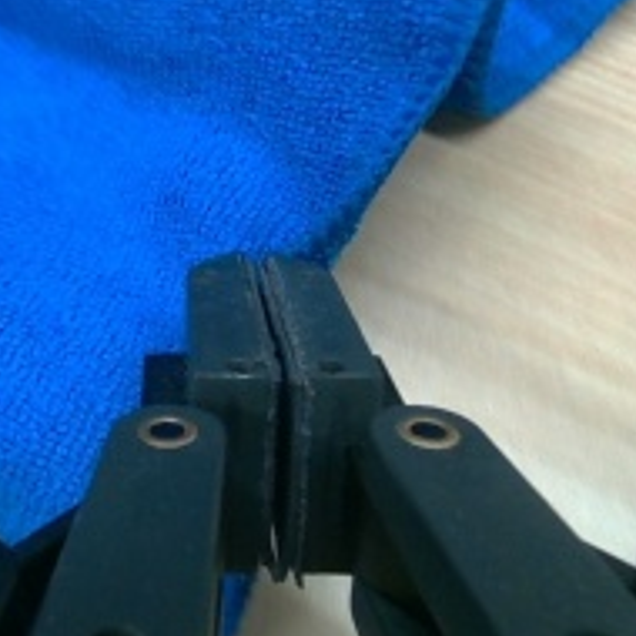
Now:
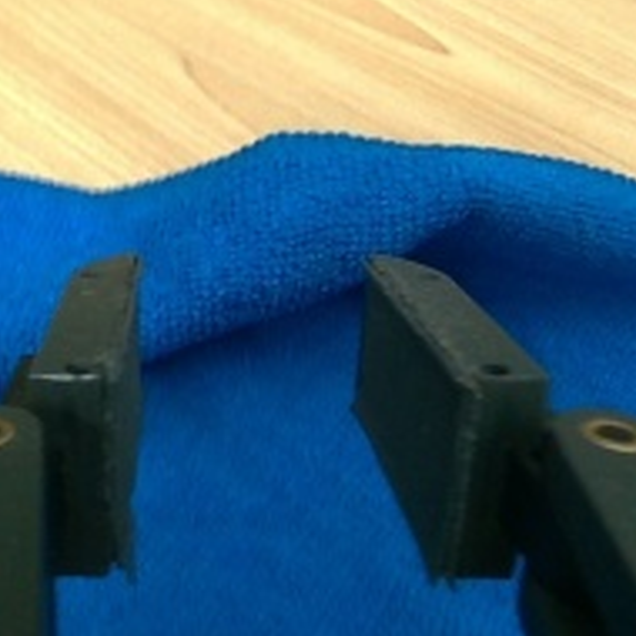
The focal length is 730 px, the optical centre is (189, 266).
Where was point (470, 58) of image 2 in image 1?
out of view
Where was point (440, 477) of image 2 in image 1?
on the gripper
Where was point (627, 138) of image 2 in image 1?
out of view
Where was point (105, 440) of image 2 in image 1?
on the gripper
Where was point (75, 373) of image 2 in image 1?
on the gripper
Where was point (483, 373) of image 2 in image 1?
on the gripper
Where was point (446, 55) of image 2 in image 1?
out of view
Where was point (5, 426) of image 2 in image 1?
on the gripper
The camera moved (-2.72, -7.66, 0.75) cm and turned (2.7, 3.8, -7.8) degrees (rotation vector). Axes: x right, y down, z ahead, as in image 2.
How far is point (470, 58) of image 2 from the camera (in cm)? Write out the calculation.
In image 1: out of view, so can't triangulate
Depth by eye: about 20.5 cm
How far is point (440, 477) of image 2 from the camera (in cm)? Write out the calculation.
In image 1: it moves with the camera, so can't triangulate
Depth by eye: about 7.5 cm
